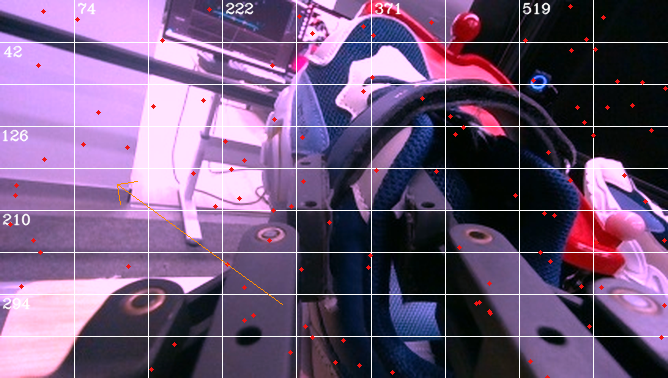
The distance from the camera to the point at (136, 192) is 6 feet.
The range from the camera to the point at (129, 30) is 4 feet.
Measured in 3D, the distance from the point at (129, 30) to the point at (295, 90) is 5 feet.
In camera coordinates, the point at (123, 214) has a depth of 5 feet.
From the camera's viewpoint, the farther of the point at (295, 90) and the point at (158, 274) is the point at (158, 274).
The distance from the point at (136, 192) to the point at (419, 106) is 6 feet.
